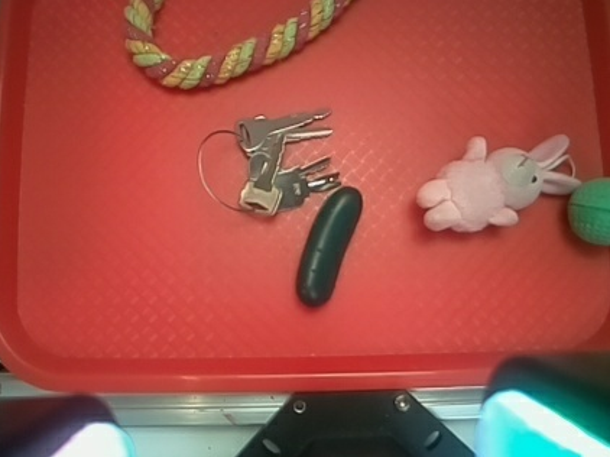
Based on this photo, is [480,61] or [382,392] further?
[480,61]

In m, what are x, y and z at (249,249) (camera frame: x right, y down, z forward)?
(-0.034, 0.013, 0.292)

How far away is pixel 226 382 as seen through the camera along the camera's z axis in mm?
269

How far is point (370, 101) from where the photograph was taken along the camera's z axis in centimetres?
30.4

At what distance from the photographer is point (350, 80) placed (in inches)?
12.04

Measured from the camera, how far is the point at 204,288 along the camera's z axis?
0.289m

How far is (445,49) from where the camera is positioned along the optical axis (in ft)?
1.014

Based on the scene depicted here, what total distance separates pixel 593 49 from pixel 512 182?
0.127m

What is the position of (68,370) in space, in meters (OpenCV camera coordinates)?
(-0.140, 0.084, 0.275)

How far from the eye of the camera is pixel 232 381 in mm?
269

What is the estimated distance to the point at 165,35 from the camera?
1.016ft

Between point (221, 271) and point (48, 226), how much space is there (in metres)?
0.113

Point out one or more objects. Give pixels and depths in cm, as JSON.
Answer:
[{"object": "red tray", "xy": [307, 339], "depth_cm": 28.5}, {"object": "keys", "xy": [276, 167], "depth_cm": 28.8}, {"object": "cucumber", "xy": [327, 245], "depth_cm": 27.3}]

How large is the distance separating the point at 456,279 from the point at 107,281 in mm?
213

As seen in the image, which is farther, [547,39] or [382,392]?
[547,39]

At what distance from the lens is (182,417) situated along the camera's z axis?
10.92 inches

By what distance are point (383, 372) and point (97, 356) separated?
17.2 cm
